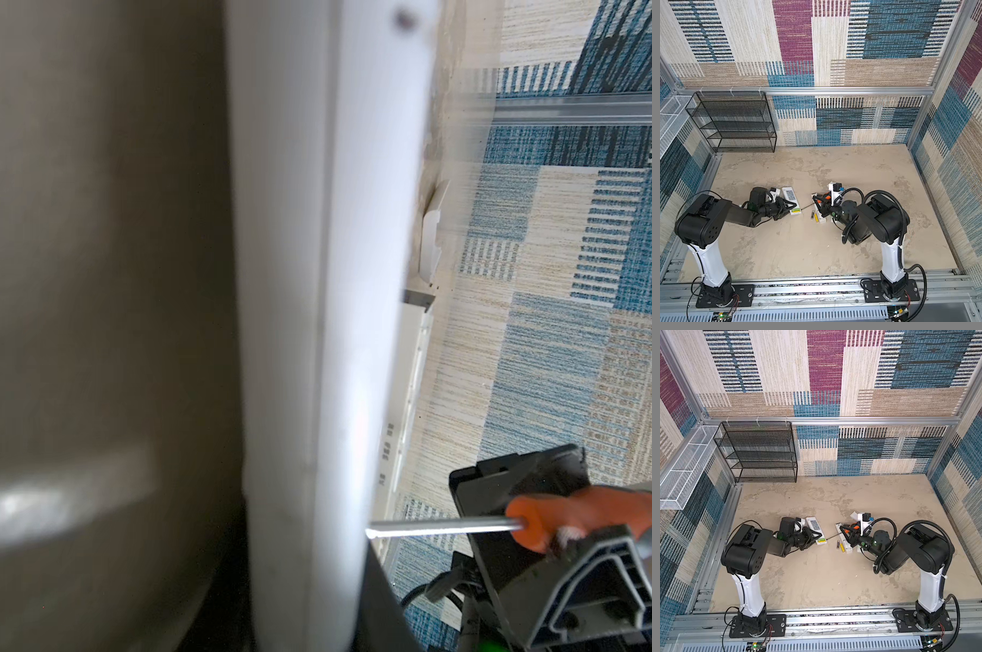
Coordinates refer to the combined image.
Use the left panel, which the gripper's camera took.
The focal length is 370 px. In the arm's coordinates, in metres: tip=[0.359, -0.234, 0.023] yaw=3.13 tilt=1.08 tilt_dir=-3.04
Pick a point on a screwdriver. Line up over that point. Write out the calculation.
Screwdriver: at (530, 522)
Spot straight below the gripper: (257, 508)
Offset right in the image ≈ 0.090 m
Offset up in the image ≈ -0.055 m
Image right, in the arm's axes = (cos(yaw), sin(yaw)) = (cos(3.13), sin(3.13)) = (-1.000, 0.012)
Image up, in the arm's axes = (-sin(yaw), cos(yaw)) = (-0.012, -1.000)
Move = offset right × image right + offset up × image up = 0.090 × (-1.000, 0.012) + (-0.055) × (-0.012, -1.000) = (-0.089, 0.056) m
Goal = tip + move = (0.359, -0.234) + (-0.089, 0.056) = (0.270, -0.178) m
Length of the move = √((-0.089)² + 0.056²) = 0.105 m
Lined up to begin with (within 0.02 m)? 0.105 ≥ 0.02, so no
